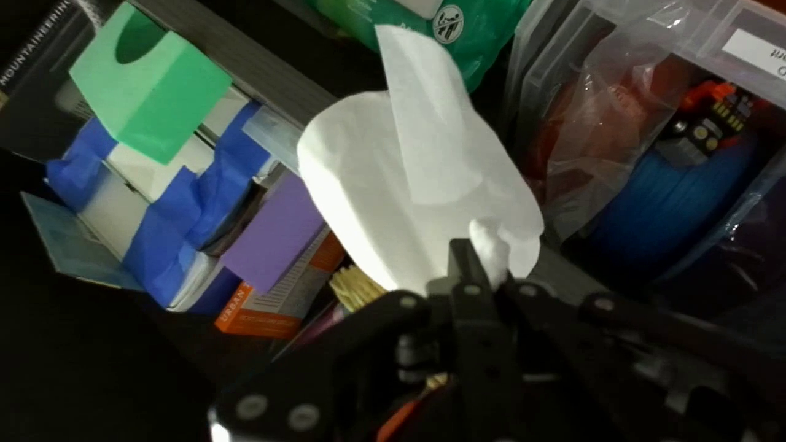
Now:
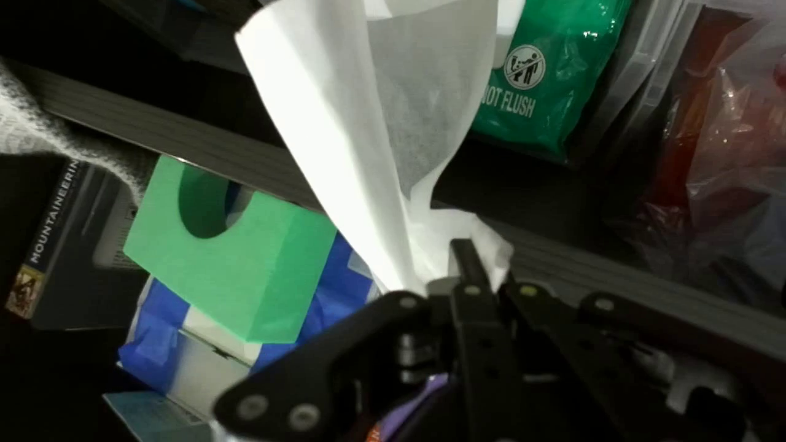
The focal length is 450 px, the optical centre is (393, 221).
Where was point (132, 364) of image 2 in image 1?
[56, 181]
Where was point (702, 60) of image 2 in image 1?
[581, 57]
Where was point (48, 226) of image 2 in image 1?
[22, 55]
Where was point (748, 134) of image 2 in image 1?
[600, 129]
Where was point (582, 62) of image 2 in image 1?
[491, 32]
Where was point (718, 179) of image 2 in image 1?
[569, 161]
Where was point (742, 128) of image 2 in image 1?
[596, 123]
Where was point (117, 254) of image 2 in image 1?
[79, 103]
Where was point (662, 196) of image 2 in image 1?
[532, 170]
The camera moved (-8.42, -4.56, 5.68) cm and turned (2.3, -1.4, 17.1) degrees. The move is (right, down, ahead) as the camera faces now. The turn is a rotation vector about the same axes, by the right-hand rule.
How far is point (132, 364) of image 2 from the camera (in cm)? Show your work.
Same point in image 1: (56, 181)
Lens distortion: small
Without the rotation = (56, 181) rotated by (-2.3, 1.4, -17.1) degrees = (78, 297)
Parallax in y = 297 - 364 = -67 px
Pixels from centre = 297 - 221 = 76 px
Depth = (focal length * move down - pixels from centre * move ahead) / parallax = (450 * (-4.56) - 76 * 5.68) / (-67) = (-2052 - 431.68) / (-67) = -2483.68 / (-67) = 37.1 cm
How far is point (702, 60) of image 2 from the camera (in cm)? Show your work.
Same point in image 1: (581, 57)
Lens distortion: small
Without the rotation = (581, 57) rotated by (-2.3, 1.4, -17.1) degrees = (537, 27)
Parallax in x = 537 - 702 = -165 px
Pixels from centre = 537 - 393 = 144 px
Depth = (focal length * move right - pixels from centre * move ahead) / parallax = (450 * (-8.42) - 144 * 5.68) / (-165) = (-3789 - 817.92) / (-165) = -4606.92 / (-165) = 27.9 cm
